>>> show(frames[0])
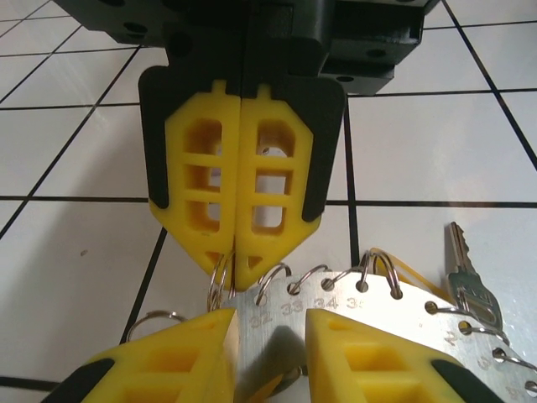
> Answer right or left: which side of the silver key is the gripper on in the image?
Left.
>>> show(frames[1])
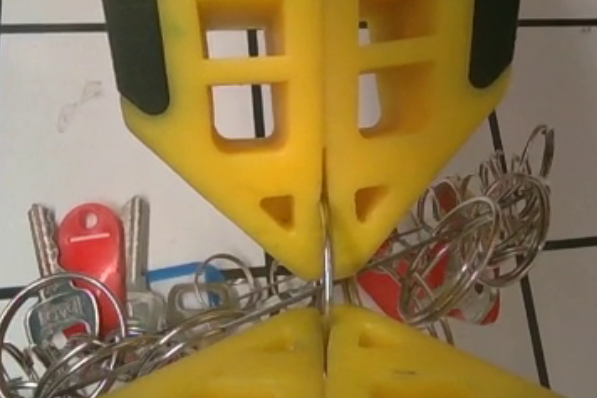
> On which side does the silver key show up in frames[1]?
Left.
